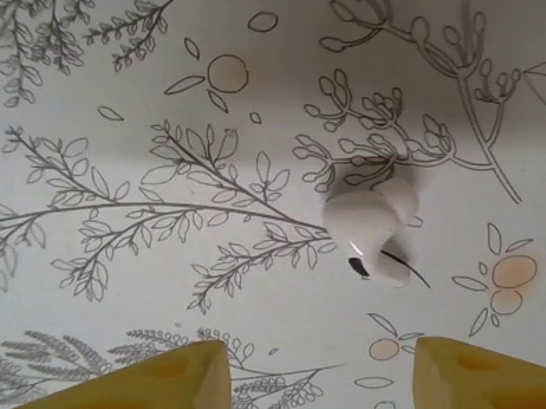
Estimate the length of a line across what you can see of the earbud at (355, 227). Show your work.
Physical size ≈ 1.9 cm
Edge pixels: (324, 224), (397, 232)
Apparent size = √((397 - 324)² + (232 - 224)²) = 73 px
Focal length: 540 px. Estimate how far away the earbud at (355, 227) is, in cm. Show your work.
Distance = focal length · physical size / apparent size = 540 · 1.9 / 73 = 14.1 cm
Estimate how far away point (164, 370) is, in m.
0.079
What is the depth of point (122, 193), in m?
0.128
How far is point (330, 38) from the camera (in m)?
0.120
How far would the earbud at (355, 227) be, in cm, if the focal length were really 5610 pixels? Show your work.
Distance = focal length · physical size / apparent size = 5610 · 1.9 / 73 = 146.0 cm
